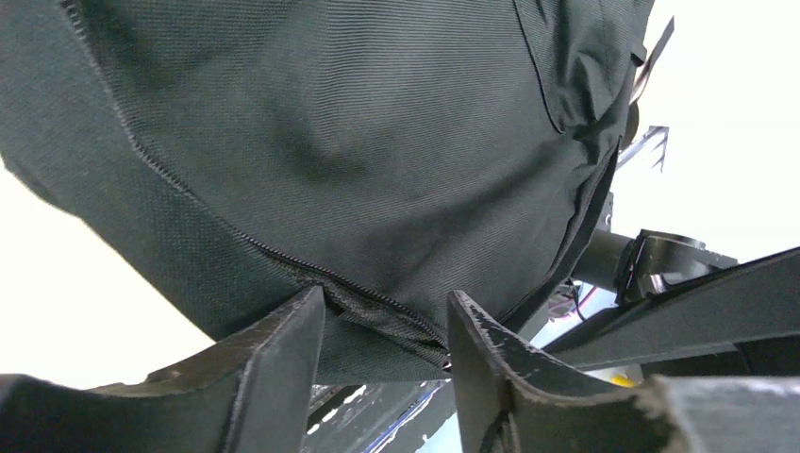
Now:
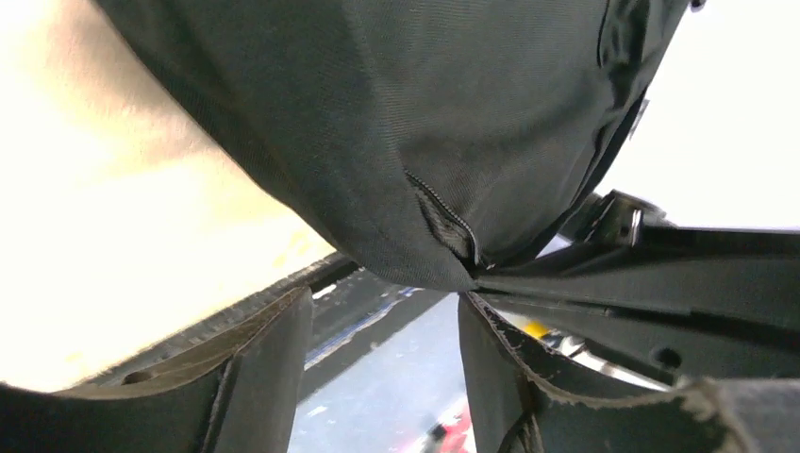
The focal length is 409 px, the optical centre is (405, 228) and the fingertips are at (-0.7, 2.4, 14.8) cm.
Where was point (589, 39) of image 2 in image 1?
[535, 109]
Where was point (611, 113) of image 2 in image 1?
[587, 169]
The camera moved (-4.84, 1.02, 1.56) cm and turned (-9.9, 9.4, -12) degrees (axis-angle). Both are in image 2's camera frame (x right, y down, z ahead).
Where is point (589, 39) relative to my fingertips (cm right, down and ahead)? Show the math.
Same point in image 1: (535, 109)
Lens distortion: small
Corrected for the turn = (535, 109) rotated by (9.9, -9.4, 12) degrees = (499, 59)
Parallax in x = 499 - 589 = -90 px
Pixels from centre = 499 - 405 = 94 px
Depth = (focal length · move right - pixels from centre · move ahead) / parallax = (409 · (-4.84) - 94 · 1.56) / (-90) = (-1979.56 - 146.64) / (-90) = -2126.2 / (-90) = 23.6 cm
Right of the camera ≈ 10.8 cm
Down from the camera ≈ -11.1 cm
From the fingertips = (right, down, depth) - fingertips = (10.8, -11.1, 23.6) - (-0.7, 2.4, 14.8) = (11.5, -13.5, 8.8) cm
Is that point where the fingertips would close? no
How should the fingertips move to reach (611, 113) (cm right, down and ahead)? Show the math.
Same point in image 1: (587, 169)
Lens distortion: small
Corrected for the turn = (587, 169) rotated by (9.9, -9.4, 12) degrees = (531, 132)
Parallax in x = 531 - 611 = -80 px
Pixels from centre = 531 - 405 = 126 px
Depth = (focal length · move right - pixels from centre · move ahead) / parallax = (409 · (-4.84) - 126 · 1.56) / (-80) = (-1979.56 - 196.56) / (-80) = -2176.12 / (-80) = 27.2 cm
Right of the camera ≈ 13.9 cm
Down from the camera ≈ -7.7 cm
From the fingertips = (right, down, depth) - fingertips = (13.9, -7.7, 27.2) - (-0.7, 2.4, 14.8) = (14.6, -10.1, 12.4) cm
Is that point where the fingertips would close? no
